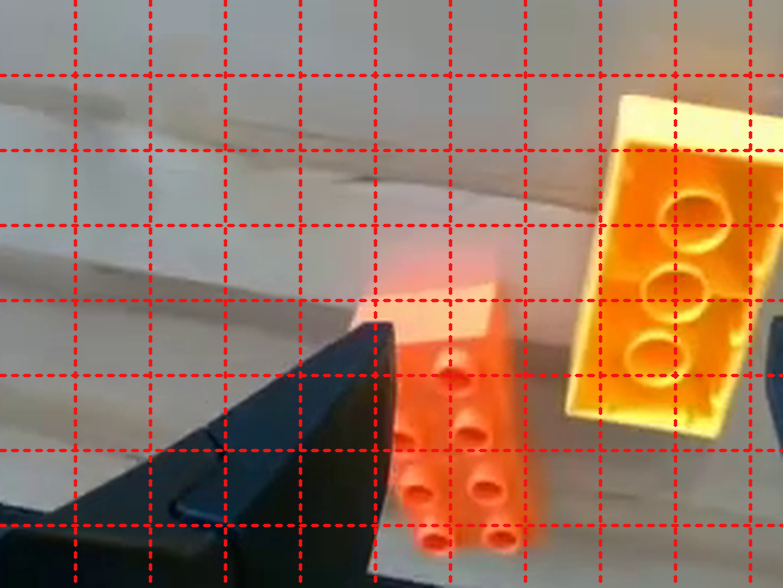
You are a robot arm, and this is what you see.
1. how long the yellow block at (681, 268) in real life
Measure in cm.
close to 6.4 cm
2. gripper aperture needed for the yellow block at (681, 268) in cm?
It's about 3.2 cm across.
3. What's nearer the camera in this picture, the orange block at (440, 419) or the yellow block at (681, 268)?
The yellow block, by the look of it.
